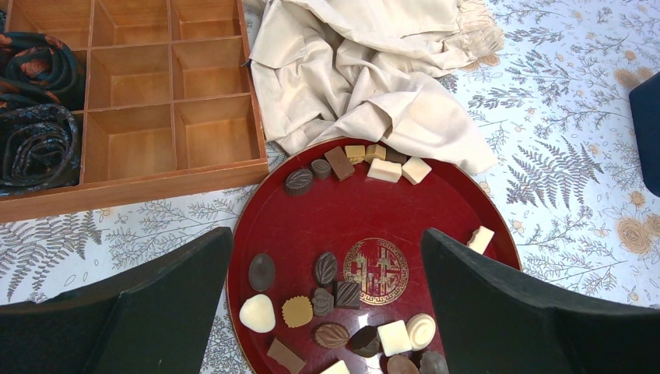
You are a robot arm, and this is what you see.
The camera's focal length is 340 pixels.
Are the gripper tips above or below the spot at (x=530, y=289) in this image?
above
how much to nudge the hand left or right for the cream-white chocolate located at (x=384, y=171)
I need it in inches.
2.4 in to the right
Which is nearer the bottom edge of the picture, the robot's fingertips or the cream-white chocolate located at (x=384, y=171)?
the robot's fingertips
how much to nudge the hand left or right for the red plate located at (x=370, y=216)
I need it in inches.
1.7 in to the right
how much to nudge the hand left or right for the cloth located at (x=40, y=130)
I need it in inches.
11.2 in to the left
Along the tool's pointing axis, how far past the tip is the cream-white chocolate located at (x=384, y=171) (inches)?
7.1 in
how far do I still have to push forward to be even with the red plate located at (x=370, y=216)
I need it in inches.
5.4 in
